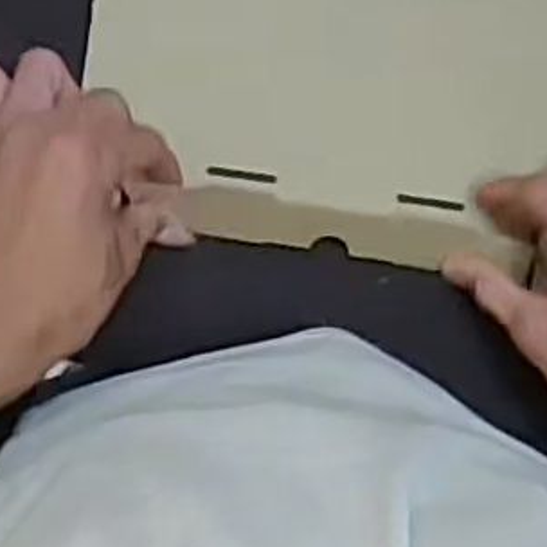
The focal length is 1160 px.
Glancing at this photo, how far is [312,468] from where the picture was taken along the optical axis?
368 millimetres

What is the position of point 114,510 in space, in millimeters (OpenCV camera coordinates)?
(-48, 71, 353)

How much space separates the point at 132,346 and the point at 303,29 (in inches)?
7.16

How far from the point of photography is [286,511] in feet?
1.15

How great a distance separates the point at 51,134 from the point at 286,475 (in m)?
0.18

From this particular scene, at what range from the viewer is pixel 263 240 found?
56.3cm

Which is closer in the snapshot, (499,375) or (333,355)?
(333,355)

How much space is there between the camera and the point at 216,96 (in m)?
0.57

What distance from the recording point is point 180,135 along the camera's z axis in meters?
0.57

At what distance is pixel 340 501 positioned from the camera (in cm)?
35.5

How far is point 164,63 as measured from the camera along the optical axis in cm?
56.6

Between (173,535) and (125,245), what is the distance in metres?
0.19

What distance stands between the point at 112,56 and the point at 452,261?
193mm

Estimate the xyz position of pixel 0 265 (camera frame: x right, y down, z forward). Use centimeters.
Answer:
(-10.8, -0.3, 46.3)

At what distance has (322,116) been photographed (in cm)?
58.0

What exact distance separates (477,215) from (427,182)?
3.0 cm

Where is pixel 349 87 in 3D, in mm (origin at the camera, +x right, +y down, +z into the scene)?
(39, -94, 581)

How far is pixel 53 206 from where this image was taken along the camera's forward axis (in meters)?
0.47
